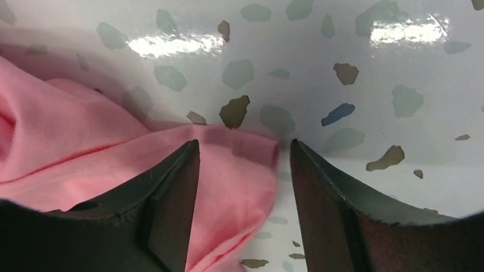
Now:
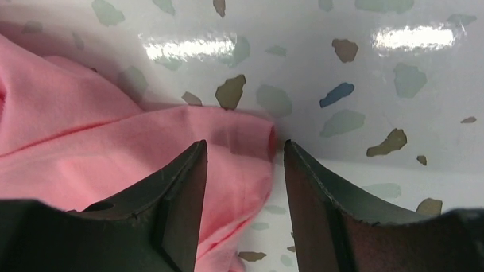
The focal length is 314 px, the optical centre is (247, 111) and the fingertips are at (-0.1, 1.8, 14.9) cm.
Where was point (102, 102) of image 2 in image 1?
[108, 125]
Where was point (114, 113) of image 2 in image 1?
[120, 135]
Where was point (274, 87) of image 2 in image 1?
[277, 107]
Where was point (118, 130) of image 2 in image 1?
[125, 151]
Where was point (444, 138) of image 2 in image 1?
[440, 154]
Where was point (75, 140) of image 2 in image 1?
[83, 163]
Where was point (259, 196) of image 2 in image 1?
[263, 208]
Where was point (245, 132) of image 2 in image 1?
[249, 149]
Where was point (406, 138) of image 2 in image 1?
[404, 154]
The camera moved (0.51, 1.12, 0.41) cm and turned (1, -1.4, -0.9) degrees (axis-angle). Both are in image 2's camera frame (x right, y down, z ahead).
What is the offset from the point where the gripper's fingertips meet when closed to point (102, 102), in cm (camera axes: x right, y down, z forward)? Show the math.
Match in image 1: (108, 125)
Lens distortion: small
Without the rotation = (108, 125) rotated by (-1, 1.4, 0.9) degrees = (117, 128)
Disparity in y = 128 - 102 = 26 px
Pixels from centre = 128 - 111 = 17 px
Depth = (focal length * move down - pixels from centre * move ahead) / disparity = (314 * 1.12 - 17 * 0.41) / 26 = (351.68 - 6.97) / 26 = 344.71 / 26 = 13.3 cm
Right of the camera = (x - centre x) * depth / focal length = (102 - 247) * 13.3 / 314 = -6.1 cm
Down from the camera = (y - centre y) * depth / focal length = (102 - 111) * 13.3 / 314 = -0.4 cm
From the fingertips = (right, down, depth) - fingertips = (-6.1, -0.4, 13.3) - (-0.1, 1.8, 14.9) = (-6.0, -2.2, -1.6) cm
Is that point where the fingertips would close? no
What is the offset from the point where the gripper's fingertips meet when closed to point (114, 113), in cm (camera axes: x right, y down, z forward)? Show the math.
Match in image 1: (120, 135)
Lens distortion: small
Without the rotation = (120, 135) rotated by (-1, 1.4, 0.9) degrees = (128, 138)
Disparity in y = 138 - 113 = 25 px
Pixels from centre = 138 - 111 = 27 px
Depth = (focal length * move down - pixels from centre * move ahead) / disparity = (314 * 1.12 - 27 * 0.41) / 25 = (351.68 - 11.07) / 25 = 340.61 / 25 = 13.6 cm
Right of the camera = (x - centre x) * depth / focal length = (114 - 247) * 13.6 / 314 = -5.8 cm
Down from the camera = (y - centre y) * depth / focal length = (113 - 111) * 13.6 / 314 = 0.1 cm
From the fingertips = (right, down, depth) - fingertips = (-5.8, 0.1, 13.6) - (-0.1, 1.8, 14.9) = (-5.7, -1.7, -1.3) cm
Is that point where the fingertips would close? no
